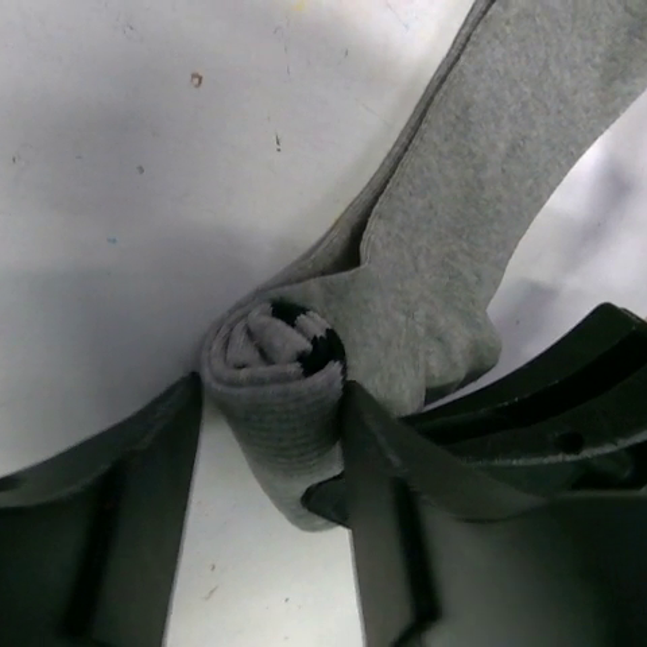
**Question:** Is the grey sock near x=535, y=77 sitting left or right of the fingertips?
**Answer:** Looks like right.

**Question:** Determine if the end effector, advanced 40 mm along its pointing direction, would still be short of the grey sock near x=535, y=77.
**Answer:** yes

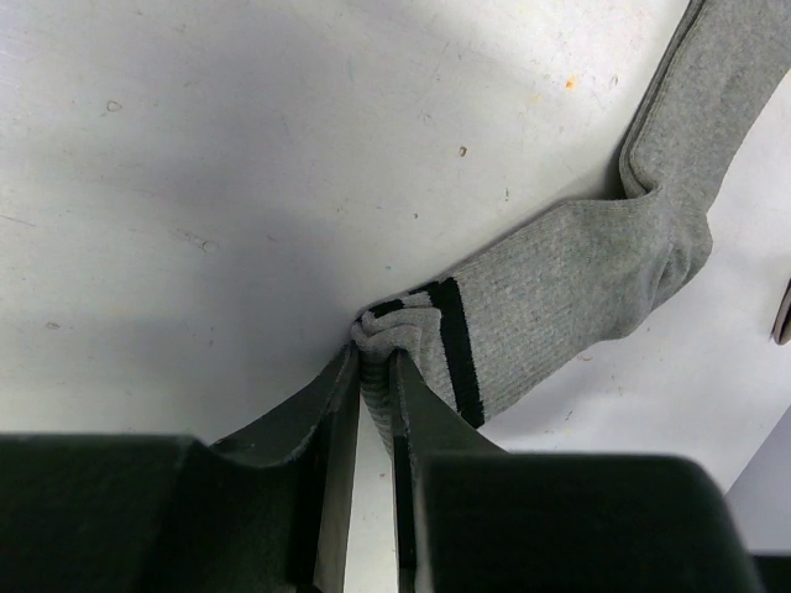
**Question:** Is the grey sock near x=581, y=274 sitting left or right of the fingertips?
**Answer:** Looks like right.

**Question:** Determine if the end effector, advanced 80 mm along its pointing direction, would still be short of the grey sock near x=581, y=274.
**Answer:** no

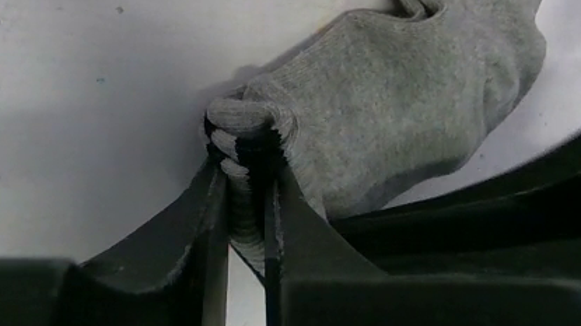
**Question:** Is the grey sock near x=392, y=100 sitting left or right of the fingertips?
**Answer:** Looks like right.

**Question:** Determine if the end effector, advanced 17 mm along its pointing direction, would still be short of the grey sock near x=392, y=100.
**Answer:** yes

